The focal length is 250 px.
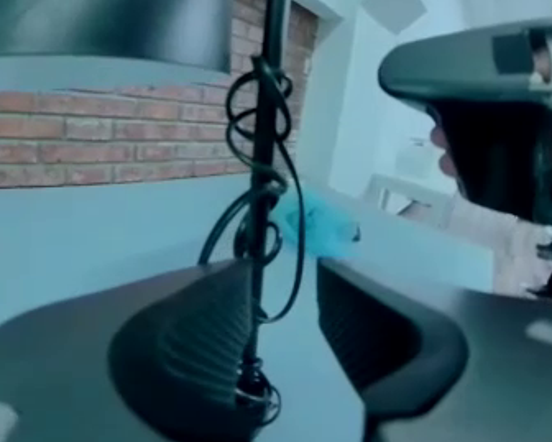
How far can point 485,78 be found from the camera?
0.06 metres

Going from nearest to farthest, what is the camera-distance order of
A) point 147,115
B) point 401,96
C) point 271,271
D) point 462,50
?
point 462,50, point 401,96, point 271,271, point 147,115

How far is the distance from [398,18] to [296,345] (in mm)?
1237

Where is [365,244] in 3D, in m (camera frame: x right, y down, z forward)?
(0.205, 0.059, 0.570)

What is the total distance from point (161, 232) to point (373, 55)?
102.7 centimetres

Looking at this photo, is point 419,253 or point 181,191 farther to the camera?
point 181,191

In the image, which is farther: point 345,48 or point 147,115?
point 345,48

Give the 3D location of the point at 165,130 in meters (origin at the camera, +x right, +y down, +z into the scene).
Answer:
(-0.316, -0.238, 0.628)

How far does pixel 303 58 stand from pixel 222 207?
68.5cm

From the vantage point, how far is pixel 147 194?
601 millimetres

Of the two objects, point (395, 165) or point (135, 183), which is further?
point (395, 165)

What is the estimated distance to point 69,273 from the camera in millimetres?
324

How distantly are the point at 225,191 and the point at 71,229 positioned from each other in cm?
40.8

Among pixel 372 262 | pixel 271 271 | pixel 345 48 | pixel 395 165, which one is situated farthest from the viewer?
pixel 395 165

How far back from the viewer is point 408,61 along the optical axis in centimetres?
8.6

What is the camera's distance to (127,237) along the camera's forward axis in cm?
43.8

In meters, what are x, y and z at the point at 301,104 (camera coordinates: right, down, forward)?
(0.107, -0.482, 0.945)

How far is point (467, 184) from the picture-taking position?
0.405ft

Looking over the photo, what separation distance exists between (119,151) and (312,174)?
2.362 ft

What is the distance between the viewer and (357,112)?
0.92 meters

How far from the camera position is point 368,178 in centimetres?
122.5

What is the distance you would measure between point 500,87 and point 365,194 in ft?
4.18

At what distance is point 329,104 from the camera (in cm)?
87.7
